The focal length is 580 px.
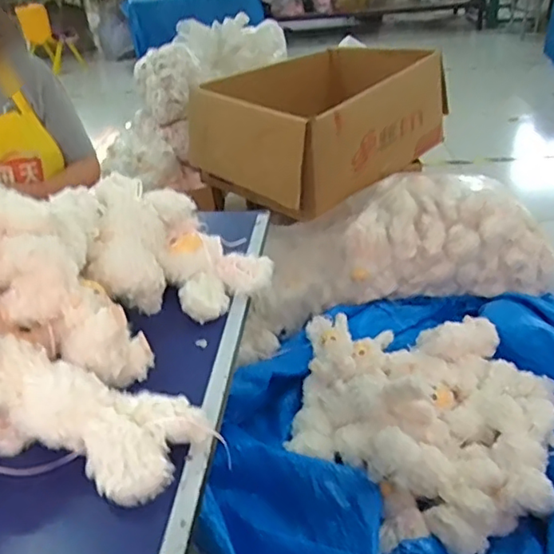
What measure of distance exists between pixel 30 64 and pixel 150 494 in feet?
3.355

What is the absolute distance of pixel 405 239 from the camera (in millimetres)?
1464

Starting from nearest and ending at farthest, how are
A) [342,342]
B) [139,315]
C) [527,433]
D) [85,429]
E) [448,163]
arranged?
[85,429] < [139,315] < [527,433] < [342,342] < [448,163]

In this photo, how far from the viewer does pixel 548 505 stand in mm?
976

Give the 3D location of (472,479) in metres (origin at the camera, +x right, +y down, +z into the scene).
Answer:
(0.340, 0.353, 1.017)

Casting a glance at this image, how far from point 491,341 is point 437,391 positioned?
18.9cm

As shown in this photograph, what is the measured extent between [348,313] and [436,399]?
0.347 m

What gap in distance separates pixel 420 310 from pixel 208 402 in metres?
0.996

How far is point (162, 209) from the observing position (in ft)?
2.630

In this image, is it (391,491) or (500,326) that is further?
(500,326)

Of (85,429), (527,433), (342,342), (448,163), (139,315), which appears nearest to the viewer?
(85,429)

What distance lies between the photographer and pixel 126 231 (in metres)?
0.742

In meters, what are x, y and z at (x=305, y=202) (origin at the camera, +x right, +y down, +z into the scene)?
(0.071, -0.187, 1.463)

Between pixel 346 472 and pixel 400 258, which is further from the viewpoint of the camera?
pixel 400 258

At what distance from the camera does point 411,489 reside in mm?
1039

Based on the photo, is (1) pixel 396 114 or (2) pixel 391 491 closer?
(2) pixel 391 491

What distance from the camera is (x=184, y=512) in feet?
1.613

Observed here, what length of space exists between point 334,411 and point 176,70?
3.759ft

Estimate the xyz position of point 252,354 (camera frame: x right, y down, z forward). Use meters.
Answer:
(-0.059, 0.188, 1.407)

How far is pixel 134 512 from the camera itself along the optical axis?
1.628ft

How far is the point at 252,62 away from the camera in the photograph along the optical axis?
2.208m

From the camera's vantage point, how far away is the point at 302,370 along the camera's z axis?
131.7 cm

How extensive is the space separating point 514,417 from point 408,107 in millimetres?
902
